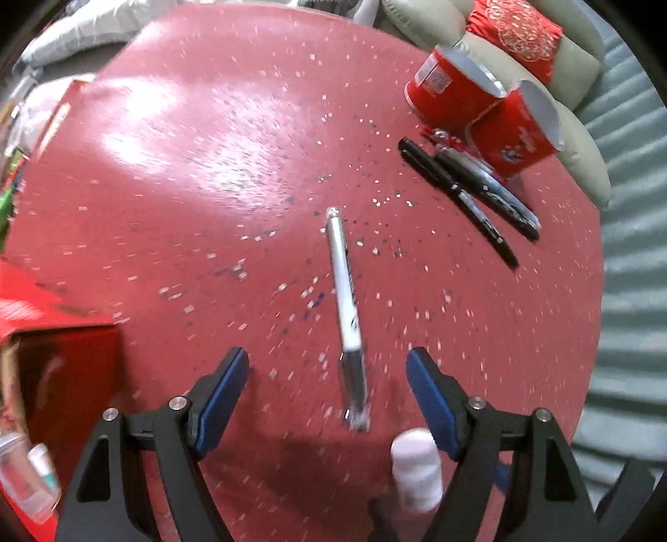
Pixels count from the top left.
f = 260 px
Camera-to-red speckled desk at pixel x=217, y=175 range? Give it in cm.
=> 13.7 cm
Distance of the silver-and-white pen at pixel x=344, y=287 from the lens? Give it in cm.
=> 13.8 cm
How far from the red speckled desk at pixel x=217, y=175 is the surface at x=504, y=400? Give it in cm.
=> 28.2 cm
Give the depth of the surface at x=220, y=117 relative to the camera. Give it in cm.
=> 14.0 cm
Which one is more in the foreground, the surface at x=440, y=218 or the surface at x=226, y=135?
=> The surface at x=226, y=135
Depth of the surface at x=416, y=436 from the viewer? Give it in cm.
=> 13.8 cm
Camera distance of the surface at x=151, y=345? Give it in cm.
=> 12.2 cm
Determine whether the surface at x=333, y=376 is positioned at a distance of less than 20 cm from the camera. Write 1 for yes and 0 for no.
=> 1
